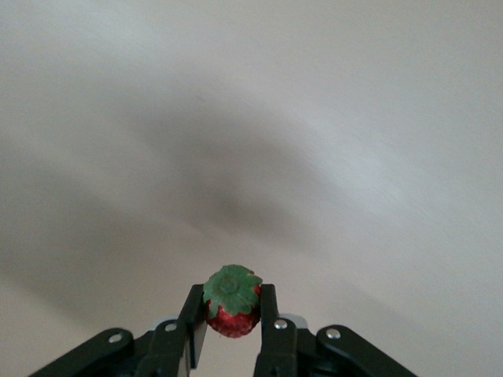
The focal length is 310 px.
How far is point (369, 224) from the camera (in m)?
0.255
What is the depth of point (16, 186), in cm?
29.4
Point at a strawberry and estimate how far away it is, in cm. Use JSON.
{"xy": [231, 294], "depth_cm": 14.1}
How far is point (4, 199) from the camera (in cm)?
29.7
